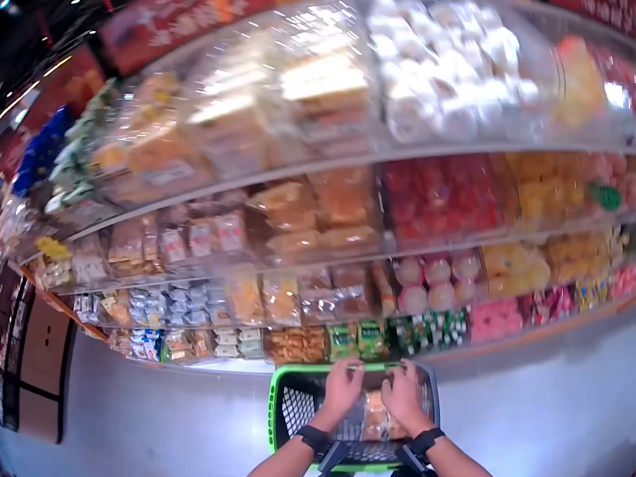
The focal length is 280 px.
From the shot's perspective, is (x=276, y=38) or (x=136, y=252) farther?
(x=136, y=252)

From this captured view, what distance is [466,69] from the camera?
31.2cm

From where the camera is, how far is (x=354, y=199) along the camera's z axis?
21.51 inches

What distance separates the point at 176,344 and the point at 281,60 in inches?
44.73

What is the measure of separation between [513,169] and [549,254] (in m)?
0.395

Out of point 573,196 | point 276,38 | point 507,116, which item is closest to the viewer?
point 507,116

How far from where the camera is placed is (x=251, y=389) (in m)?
1.329

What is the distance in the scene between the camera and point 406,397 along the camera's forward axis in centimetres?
44.3

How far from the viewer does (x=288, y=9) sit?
0.366 metres

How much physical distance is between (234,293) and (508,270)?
803 mm

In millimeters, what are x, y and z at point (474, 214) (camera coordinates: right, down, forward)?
(295, -47, 474)

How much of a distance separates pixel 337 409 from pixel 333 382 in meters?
0.063

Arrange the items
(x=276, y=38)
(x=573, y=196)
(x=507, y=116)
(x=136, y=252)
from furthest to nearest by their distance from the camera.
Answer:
1. (x=136, y=252)
2. (x=573, y=196)
3. (x=276, y=38)
4. (x=507, y=116)

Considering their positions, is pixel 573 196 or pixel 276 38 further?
pixel 573 196

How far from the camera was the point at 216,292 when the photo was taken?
2.822 ft

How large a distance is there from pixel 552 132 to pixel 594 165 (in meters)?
0.323

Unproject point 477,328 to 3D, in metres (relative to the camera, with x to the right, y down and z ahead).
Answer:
(0.545, 0.310, 0.821)

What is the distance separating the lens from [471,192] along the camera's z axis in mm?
513

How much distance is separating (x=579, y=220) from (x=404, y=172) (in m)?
0.454

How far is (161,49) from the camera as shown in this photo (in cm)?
41.9

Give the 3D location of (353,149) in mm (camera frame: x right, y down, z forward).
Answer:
(47, -120, 367)

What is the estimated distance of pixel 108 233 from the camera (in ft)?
2.157

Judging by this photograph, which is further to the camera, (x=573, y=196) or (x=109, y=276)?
(x=109, y=276)
